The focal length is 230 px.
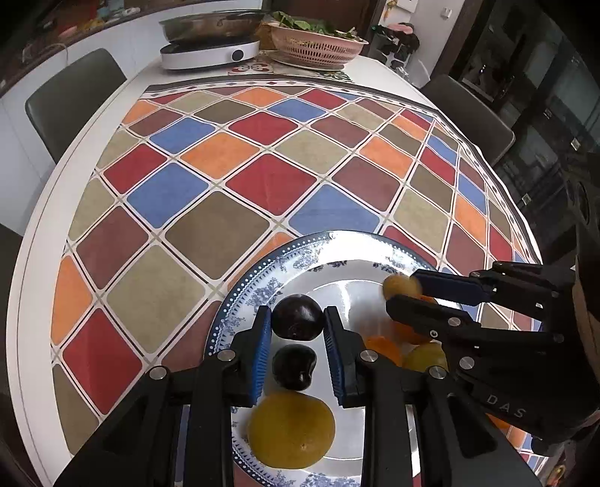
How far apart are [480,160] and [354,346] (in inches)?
21.75

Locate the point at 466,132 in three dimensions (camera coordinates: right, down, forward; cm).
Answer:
(47.8, -34.6, 45.3)

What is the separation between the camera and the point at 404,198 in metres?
0.240

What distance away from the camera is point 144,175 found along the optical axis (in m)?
0.199

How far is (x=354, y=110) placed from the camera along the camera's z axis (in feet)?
1.080

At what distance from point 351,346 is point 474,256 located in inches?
9.56

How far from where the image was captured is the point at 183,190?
19.7cm

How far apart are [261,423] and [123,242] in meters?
0.181

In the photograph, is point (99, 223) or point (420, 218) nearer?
point (99, 223)

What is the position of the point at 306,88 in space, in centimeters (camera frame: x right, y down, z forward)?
(1.8, -30.9, 34.7)

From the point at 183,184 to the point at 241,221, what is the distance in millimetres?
77

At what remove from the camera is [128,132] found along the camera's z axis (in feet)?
0.761

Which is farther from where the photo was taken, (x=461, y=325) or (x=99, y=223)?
(x=99, y=223)

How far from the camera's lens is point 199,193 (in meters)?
0.197

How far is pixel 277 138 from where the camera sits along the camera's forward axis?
0.253 metres

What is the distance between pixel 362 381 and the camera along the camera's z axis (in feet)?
0.224
